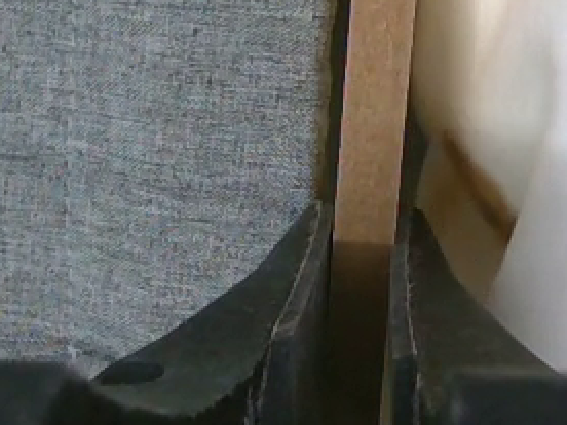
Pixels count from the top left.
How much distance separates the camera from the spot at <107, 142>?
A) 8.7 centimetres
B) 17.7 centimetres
B
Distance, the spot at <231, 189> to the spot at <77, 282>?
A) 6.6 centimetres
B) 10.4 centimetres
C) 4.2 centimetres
C
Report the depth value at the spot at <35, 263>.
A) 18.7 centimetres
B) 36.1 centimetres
A
